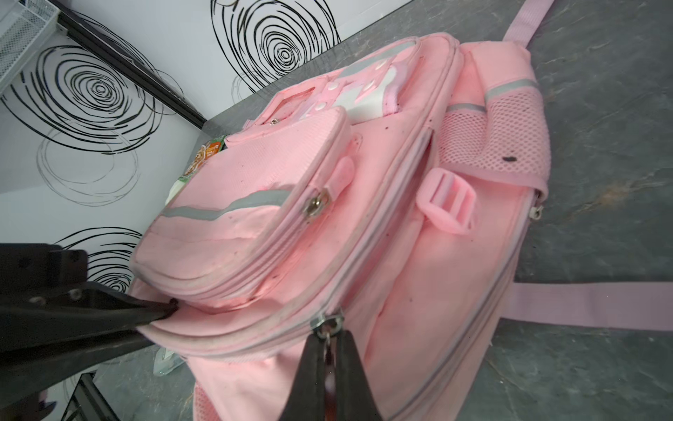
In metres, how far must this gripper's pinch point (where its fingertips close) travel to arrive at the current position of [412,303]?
0.044

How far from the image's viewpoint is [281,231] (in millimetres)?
111

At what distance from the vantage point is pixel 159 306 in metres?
0.140

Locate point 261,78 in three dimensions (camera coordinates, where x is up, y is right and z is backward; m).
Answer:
(0.340, -0.189, -0.655)

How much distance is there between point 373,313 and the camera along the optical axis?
104mm

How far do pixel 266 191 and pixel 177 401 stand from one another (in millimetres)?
395

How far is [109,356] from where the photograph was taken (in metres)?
0.124

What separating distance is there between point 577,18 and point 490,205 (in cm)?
25.6

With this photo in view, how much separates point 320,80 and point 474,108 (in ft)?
0.738

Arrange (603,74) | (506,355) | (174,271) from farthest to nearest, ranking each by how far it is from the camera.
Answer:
(603,74) > (506,355) > (174,271)

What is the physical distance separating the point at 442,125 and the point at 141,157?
2.765ft

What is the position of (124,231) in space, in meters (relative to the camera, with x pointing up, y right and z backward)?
(-0.059, -0.572, -0.658)

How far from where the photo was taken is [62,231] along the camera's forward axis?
0.566 metres

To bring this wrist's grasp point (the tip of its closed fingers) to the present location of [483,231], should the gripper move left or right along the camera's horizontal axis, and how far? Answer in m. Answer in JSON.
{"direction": "right", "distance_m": 0.082}

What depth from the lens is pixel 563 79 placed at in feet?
0.718

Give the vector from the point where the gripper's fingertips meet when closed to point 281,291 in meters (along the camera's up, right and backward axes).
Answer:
(0.015, -0.021, -0.015)

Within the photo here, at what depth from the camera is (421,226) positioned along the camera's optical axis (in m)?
0.122

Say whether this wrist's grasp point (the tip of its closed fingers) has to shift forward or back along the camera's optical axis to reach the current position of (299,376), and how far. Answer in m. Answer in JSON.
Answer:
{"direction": "back", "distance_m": 0.026}

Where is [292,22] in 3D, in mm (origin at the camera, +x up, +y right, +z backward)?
(381, -80, -514)

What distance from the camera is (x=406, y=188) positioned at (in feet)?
0.403

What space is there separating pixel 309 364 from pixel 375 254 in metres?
0.053

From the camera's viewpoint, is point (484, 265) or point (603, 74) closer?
point (484, 265)

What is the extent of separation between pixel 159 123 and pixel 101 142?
0.161 meters

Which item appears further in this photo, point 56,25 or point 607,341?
point 56,25

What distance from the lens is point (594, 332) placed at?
0.151 metres

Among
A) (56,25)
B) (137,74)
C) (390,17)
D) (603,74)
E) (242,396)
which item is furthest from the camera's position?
(137,74)
